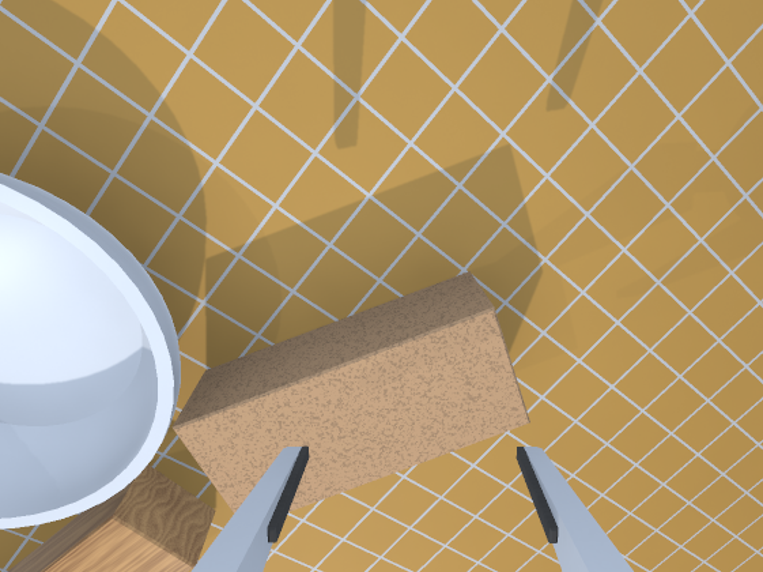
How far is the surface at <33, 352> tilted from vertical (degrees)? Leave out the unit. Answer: 90
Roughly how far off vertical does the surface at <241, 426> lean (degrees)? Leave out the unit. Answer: 90
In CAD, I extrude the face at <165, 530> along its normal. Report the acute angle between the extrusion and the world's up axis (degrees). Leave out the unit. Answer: 90
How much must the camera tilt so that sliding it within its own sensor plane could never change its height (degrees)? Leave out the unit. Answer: 23
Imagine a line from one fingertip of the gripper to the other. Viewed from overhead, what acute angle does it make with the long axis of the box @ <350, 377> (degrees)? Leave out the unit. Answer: 20
